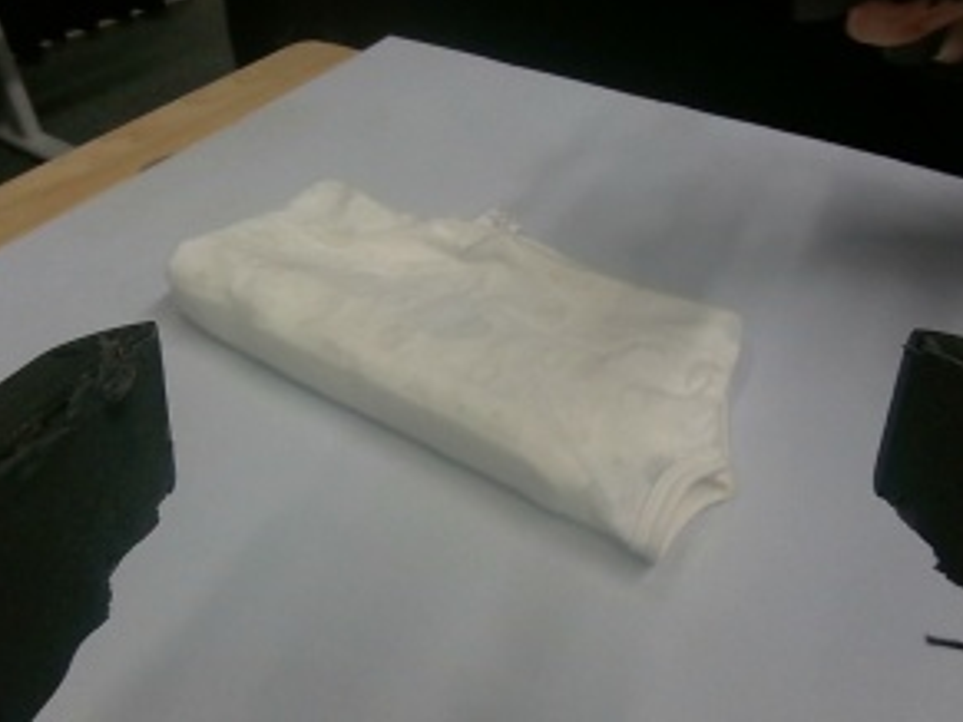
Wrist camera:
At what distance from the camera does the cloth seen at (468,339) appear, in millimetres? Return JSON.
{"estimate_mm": 315}
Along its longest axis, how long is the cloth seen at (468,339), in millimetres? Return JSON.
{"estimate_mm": 255}
